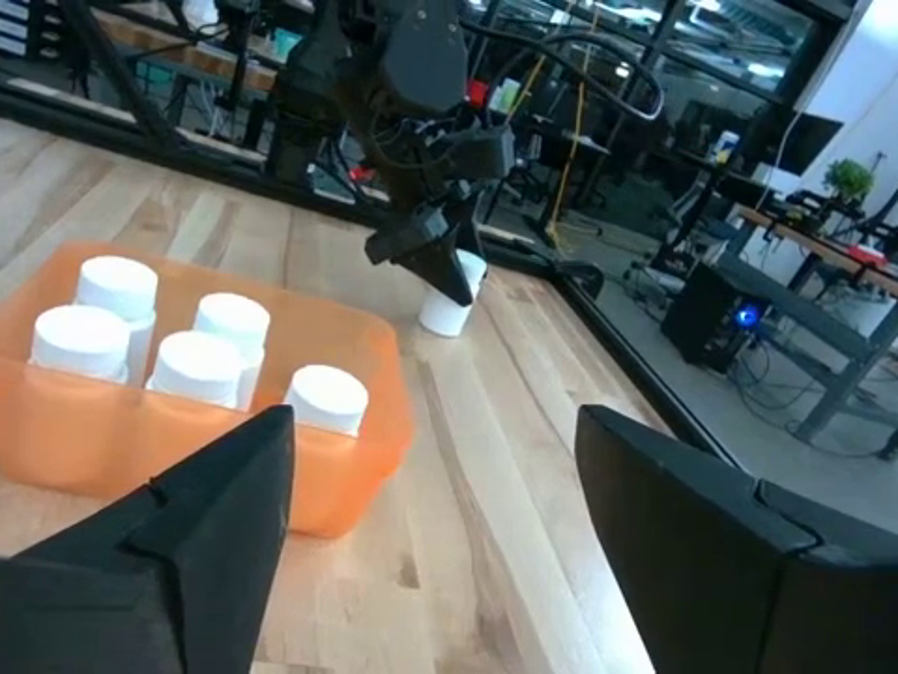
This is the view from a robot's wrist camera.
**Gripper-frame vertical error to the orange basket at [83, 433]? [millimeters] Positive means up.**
-67

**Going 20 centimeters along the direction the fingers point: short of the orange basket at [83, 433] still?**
Nope

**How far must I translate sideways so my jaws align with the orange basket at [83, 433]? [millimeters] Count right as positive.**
-134

